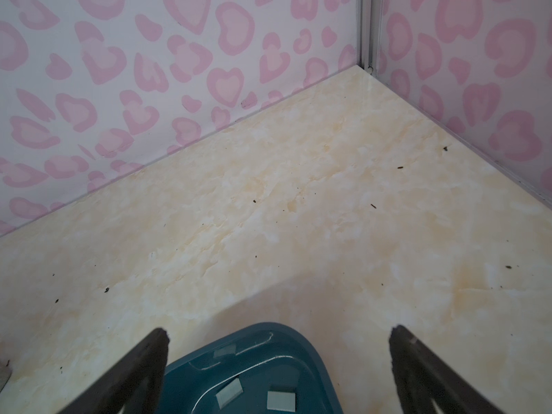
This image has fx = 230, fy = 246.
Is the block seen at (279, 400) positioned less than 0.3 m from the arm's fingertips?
yes

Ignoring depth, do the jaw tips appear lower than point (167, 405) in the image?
no

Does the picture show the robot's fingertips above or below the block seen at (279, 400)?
above

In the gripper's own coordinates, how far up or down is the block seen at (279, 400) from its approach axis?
down by 0.150 m

